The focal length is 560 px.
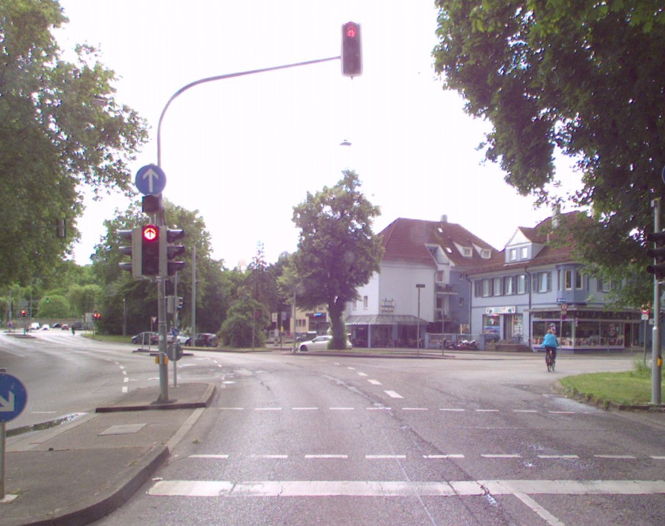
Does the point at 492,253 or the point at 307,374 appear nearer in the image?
the point at 307,374

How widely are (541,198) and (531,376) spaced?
6.91 meters

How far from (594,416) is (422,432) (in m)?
3.95

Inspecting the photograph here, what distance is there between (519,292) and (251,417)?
4295 centimetres

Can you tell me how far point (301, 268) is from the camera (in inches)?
1598

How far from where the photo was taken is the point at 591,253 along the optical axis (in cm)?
1482

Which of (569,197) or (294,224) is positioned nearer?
(569,197)

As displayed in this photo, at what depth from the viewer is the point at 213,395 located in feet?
39.6

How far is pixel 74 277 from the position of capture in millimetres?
54931

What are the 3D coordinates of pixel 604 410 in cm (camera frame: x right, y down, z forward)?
(534, 285, 1058)

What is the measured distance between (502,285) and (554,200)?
34.9 m

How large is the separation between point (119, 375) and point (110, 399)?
689 cm

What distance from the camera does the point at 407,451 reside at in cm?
681

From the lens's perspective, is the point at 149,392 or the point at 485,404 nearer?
the point at 485,404

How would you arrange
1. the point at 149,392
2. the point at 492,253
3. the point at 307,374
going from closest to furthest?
1. the point at 149,392
2. the point at 307,374
3. the point at 492,253

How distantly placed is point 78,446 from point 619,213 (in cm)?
1354

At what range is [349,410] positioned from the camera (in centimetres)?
1015

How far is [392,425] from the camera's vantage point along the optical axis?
8.57 metres

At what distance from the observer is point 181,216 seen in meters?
74.1

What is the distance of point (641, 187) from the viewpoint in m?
14.4

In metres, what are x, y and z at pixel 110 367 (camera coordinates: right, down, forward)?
(-9.15, 4.29, 23.48)

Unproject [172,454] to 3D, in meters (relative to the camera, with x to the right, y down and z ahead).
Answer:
(-1.87, 2.21, 6.48)

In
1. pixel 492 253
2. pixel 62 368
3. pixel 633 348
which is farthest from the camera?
pixel 492 253
